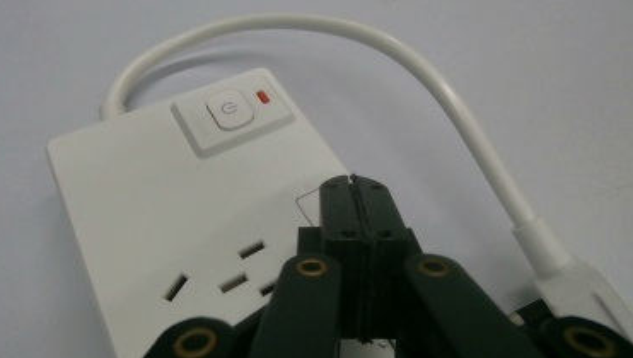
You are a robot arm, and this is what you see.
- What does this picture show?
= A black gripper is held over a white power strip with a switch, socket slots and a thick white cable that curves around to the right.
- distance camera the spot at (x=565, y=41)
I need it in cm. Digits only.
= 22.5
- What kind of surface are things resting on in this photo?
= They are on a plain, pale grey or white surface.
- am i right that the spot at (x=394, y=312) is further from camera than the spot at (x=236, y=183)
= no
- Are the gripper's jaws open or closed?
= Closed together
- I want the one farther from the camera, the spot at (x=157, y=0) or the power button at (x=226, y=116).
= spot at (x=157, y=0)
